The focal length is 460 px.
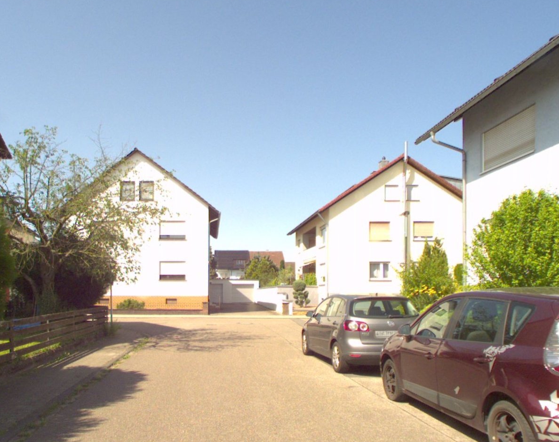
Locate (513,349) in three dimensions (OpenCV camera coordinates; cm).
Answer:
(203, 116, 439)

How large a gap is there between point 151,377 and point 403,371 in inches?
171

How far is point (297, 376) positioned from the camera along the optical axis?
27.4 ft

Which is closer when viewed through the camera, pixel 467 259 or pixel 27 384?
pixel 27 384

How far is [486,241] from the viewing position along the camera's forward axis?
377 inches

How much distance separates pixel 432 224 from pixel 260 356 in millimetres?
26017

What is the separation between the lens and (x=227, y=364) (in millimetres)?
9379

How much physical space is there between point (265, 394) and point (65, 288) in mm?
12724

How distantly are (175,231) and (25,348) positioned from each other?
883 inches

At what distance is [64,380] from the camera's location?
7256mm

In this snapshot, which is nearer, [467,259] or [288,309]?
[467,259]

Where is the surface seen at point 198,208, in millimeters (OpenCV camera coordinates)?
(-5854, -838, 31994)

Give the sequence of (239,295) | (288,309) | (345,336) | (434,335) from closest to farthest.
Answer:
1. (434,335)
2. (345,336)
3. (288,309)
4. (239,295)

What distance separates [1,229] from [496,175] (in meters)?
14.2

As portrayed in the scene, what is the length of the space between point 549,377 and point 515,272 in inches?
215

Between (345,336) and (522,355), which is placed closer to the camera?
(522,355)

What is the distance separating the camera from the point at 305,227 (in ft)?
136

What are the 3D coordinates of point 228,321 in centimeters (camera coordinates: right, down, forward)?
(-275, 517, 2336)

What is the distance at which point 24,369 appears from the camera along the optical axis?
26.5ft

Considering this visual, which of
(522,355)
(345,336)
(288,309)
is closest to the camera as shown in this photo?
(522,355)

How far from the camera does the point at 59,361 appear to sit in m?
9.27

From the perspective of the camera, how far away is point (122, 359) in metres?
10.1

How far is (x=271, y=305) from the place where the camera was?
125ft
